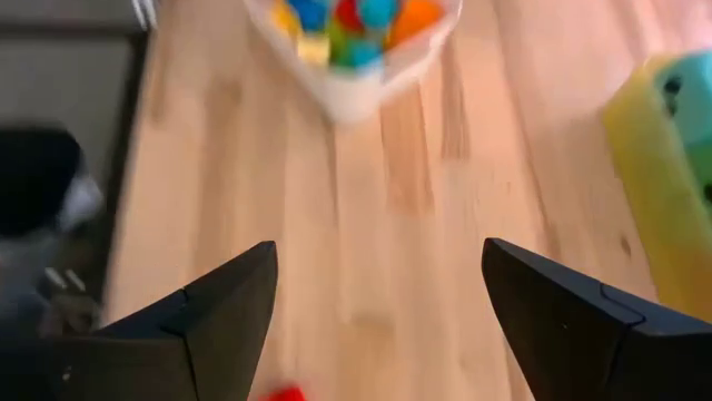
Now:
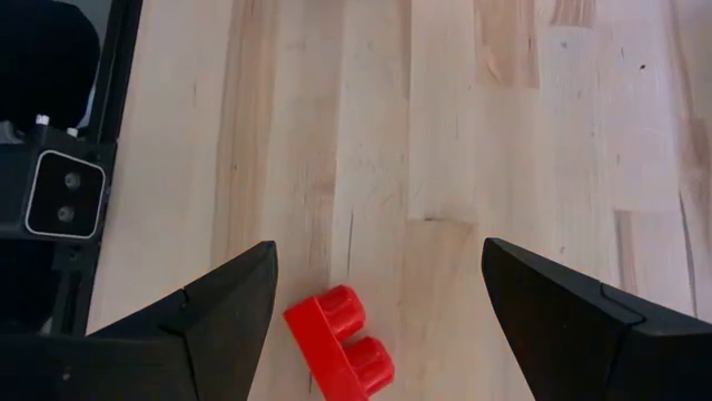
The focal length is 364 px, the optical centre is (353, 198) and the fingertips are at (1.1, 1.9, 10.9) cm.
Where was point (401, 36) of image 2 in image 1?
[330, 180]
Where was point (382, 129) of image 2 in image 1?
[318, 253]
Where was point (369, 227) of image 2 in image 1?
[311, 333]
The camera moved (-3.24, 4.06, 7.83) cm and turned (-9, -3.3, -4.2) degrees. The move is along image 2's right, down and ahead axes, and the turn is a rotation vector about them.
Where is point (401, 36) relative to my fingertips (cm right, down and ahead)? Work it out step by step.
Match in image 1: (330, 180)
Lens distortion: small
Without the rotation = (330, 180) rotated by (9, 3.3, 4.2) degrees = (354, 121)
Shift in y = 121 − 36 = 85 px
Pixels from centre = 121 − 198 = -77 px
Depth = (focal length × move down − pixels from centre × move ahead) / shift = (364 × 4.06 − (-77) × 7.83) / 85 = (1477.84 − (-602.91)) / 85 = 2080.75 / 85 = 24.5 cm
Right of the camera = (x − centre x) × depth / focal length = (401 − 353) × 24.5 / 364 = 3.2 cm
Down from the camera = (y − centre y) × depth / focal length = (36 − 198) × 24.5 / 364 = -10.9 cm
Offset = (right, down, depth) − fingertips = (3.2, -10.9, 24.5) − (1.1, 1.9, 10.9) = (2.1, -12.8, 13.6) cm
Between the fingers? no
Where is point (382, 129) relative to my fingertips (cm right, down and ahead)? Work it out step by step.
Match in image 1: (318, 253)
Lens distortion: small
Without the rotation = (318, 253) rotated by (9, 3.3, 4.2) degrees = (338, 193)
Shift in y = 193 − 129 = 64 px
Pixels from centre = 193 − 198 = -5 px
Depth = (focal length × move down − pixels from centre × move ahead) / shift = (364 × 4.06 − (-5) × 7.83) / 64 = (1477.84 − (-39.15)) / 64 = 1516.99 / 64 = 23.7 cm
Right of the camera = (x − centre x) × depth / focal length = (382 − 353) × 23.7 / 364 = 1.9 cm
Down from the camera = (y − centre y) × depth / focal length = (129 − 198) × 23.7 / 364 = -4.5 cm
Offset = (right, down, depth) − fingertips = (1.9, -4.5, 23.7) − (1.1, 1.9, 10.9) = (0.8, -6.4, 12.8) cm
Between the fingers? no
